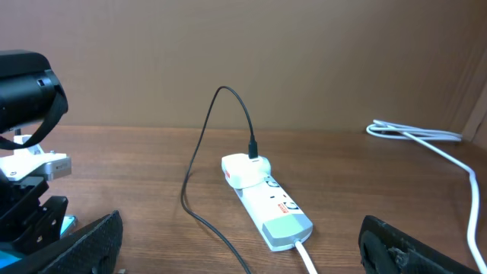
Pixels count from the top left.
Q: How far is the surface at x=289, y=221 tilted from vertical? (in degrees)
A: 86°
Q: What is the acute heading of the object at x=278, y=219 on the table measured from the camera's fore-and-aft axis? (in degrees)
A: 27°
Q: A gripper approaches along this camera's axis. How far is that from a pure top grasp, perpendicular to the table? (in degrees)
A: 65°
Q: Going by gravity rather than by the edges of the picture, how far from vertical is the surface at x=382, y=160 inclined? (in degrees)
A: 90°
